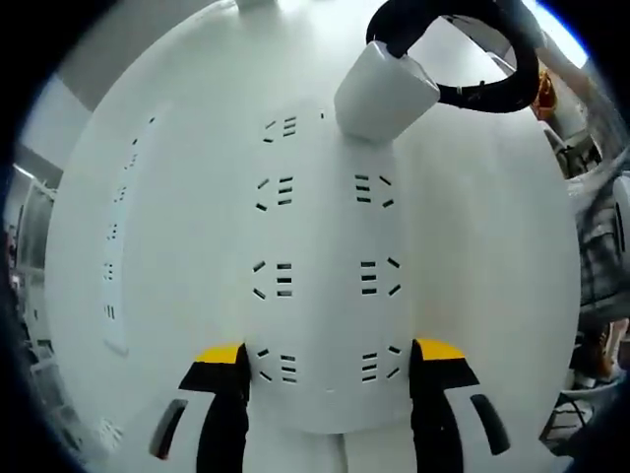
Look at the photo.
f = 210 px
**Question:** If you measured from the camera, how much farther would the spot at (x=246, y=133) be than the spot at (x=376, y=130)?
(A) 5.3 cm (B) 3.2 cm (C) 14.1 cm (D) 8.6 cm
**Answer:** (A)

**Question:** If you measured from the camera, how much farther would the spot at (x=413, y=173) be than the spot at (x=267, y=136)?
(A) 1.4 cm (B) 5.8 cm (C) 2.9 cm
**Answer:** (C)

**Question:** If you measured from the camera, how much farther would the spot at (x=485, y=140) be than the spot at (x=368, y=410)?
(A) 6.5 cm (B) 14.3 cm
**Answer:** (A)

**Question:** Give me the range from the camera to the spot at (x=415, y=159).
(A) 14.1 cm (B) 30.0 cm (C) 136.0 cm (D) 63.8 cm
**Answer:** (A)

**Question:** How far is the spot at (x=267, y=136) to the spot at (x=413, y=173)?
(A) 7.0 cm (B) 4.6 cm (C) 10.6 cm (D) 16.1 cm
**Answer:** (C)

